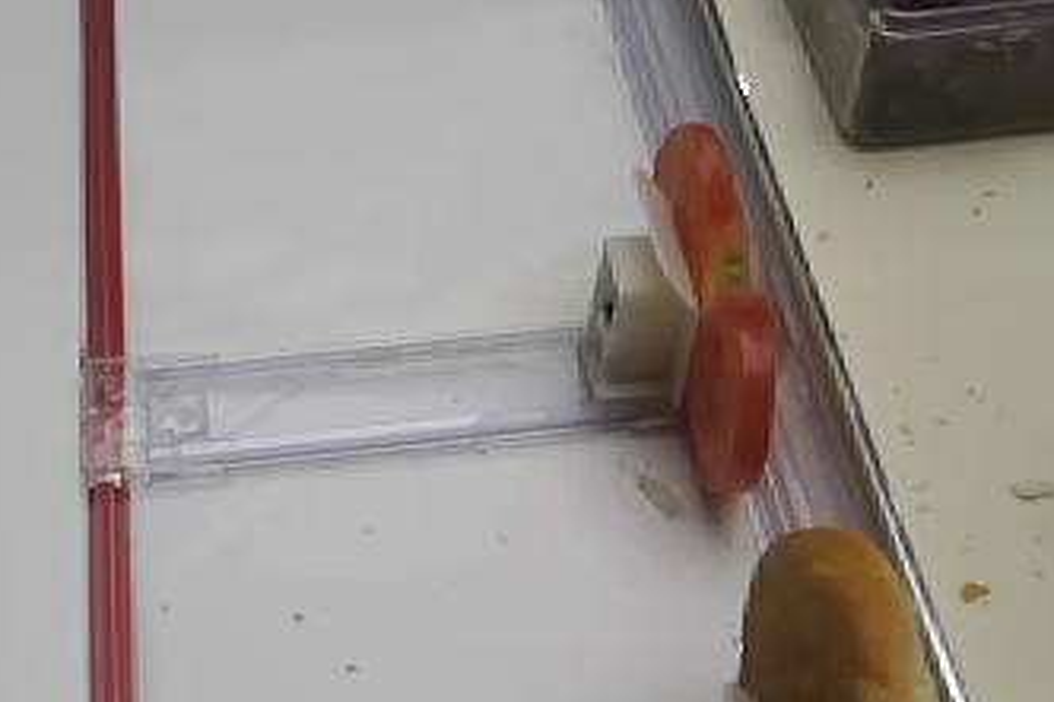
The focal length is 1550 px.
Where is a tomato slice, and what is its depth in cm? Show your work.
Location: (731, 373)
Endpoints: (721, 497), (738, 294)
Apparent span = √((738 - 721)² + (497 - 294)²) = 204 px
Actual span ≈ 4.7 cm
Distance = focal length × actual span / apparent span = 1550 × 4.7 / 204 = 35.7 cm
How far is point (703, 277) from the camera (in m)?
0.364
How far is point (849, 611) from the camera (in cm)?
27.0
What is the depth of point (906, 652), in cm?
26.3
